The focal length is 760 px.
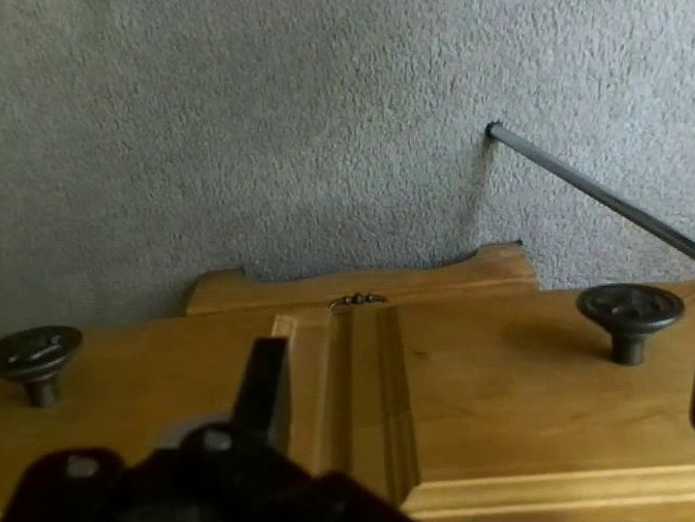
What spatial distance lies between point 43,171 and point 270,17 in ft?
1.006

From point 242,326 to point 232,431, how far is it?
0.167 metres

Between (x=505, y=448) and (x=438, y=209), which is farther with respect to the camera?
(x=438, y=209)

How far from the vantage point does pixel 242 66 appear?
80.4 centimetres

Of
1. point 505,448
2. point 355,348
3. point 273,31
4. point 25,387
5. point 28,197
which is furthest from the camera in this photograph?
point 28,197

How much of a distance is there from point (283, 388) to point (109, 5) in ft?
2.443

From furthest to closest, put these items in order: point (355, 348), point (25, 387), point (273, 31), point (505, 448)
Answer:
point (273, 31), point (355, 348), point (25, 387), point (505, 448)

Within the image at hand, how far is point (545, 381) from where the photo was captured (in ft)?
0.732

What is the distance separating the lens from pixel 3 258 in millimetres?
891

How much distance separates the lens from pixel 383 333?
268 millimetres

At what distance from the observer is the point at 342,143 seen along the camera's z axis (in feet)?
2.733

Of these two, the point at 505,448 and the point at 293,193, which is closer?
the point at 505,448

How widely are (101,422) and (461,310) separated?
0.128 meters

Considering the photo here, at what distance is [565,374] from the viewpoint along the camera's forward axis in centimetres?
22.6

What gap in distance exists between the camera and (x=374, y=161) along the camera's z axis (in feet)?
2.759

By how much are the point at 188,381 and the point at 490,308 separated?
4.31 inches

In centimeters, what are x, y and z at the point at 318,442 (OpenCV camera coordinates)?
(-0.8, 5.2, 21.6)

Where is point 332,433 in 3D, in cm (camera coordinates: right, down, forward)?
(-0.5, 5.0, 21.9)

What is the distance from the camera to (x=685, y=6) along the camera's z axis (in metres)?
0.783

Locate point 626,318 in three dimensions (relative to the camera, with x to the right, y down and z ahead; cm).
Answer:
(8.1, 1.7, 22.0)

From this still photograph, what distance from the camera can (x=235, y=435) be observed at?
4.60 inches

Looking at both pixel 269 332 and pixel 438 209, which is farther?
pixel 438 209

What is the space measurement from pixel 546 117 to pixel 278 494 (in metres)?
0.784
